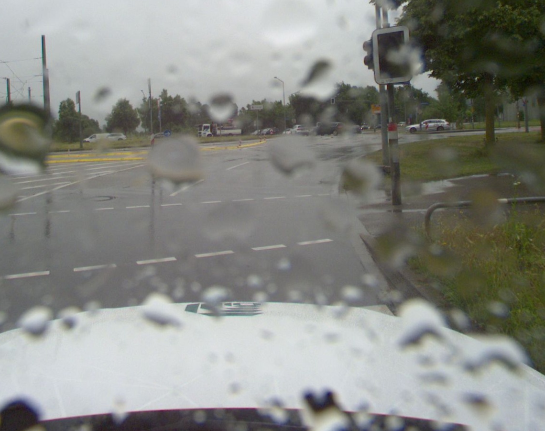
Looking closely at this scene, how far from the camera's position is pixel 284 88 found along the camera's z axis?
146 feet

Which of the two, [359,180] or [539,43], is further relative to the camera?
[539,43]

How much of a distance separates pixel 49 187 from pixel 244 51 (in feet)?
116

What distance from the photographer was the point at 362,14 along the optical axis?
334 inches

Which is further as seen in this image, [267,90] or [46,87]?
[267,90]

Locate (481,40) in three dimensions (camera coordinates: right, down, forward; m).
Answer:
(6.71, -5.66, 15.20)

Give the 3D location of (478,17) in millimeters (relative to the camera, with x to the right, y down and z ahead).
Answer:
(6320, -6070, 14372)

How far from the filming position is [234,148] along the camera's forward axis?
93.3 ft

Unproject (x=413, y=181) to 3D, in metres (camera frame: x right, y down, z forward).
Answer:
(3.35, -0.91, 11.86)

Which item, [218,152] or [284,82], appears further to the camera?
[284,82]

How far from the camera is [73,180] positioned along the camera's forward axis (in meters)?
13.2

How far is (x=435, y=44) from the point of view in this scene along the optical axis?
16038 mm

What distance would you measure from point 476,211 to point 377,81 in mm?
3458

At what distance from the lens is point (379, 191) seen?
10.6 metres

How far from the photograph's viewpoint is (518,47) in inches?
571

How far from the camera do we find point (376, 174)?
12.9 metres

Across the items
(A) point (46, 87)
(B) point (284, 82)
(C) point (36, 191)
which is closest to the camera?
(C) point (36, 191)

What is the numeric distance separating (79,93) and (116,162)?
43.4ft

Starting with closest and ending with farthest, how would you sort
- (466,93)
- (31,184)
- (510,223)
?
(510,223)
(31,184)
(466,93)

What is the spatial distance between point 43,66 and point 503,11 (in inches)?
1189

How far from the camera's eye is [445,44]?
16666 mm

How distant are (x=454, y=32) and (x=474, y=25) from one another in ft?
2.73

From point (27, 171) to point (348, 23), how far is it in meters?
13.3
